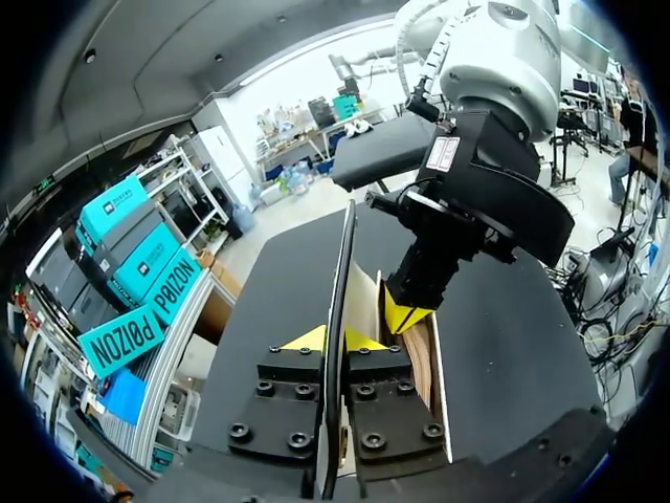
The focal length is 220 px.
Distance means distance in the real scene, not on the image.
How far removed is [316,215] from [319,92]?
3144 millimetres

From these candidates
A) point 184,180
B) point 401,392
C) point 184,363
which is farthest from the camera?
point 184,180

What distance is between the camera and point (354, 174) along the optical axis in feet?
3.33

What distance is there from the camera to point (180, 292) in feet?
2.52

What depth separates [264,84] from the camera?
3.75 meters

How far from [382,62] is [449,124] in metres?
2.22

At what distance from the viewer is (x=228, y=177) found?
11.833ft

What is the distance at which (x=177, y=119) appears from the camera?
3197 mm

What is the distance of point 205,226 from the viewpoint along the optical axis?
339.6cm

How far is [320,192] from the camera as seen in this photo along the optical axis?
135.49 inches

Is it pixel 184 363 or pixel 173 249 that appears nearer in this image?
pixel 173 249

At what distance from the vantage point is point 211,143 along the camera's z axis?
3321 mm

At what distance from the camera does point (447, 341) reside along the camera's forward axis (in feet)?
0.87

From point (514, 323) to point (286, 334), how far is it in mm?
401

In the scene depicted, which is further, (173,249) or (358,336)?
(173,249)

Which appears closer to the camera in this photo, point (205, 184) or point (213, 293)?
point (213, 293)

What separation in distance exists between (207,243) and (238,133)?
247.7cm

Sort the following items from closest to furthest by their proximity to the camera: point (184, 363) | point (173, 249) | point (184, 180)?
point (173, 249)
point (184, 363)
point (184, 180)

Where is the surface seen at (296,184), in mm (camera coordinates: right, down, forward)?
(-655, -1116, 3685)

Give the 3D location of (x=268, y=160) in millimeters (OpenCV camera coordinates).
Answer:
(-1444, -1935, 4420)

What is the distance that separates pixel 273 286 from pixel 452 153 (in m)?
0.52

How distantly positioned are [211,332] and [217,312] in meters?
0.16

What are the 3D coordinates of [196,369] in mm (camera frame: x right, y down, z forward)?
(-773, 669, 927)
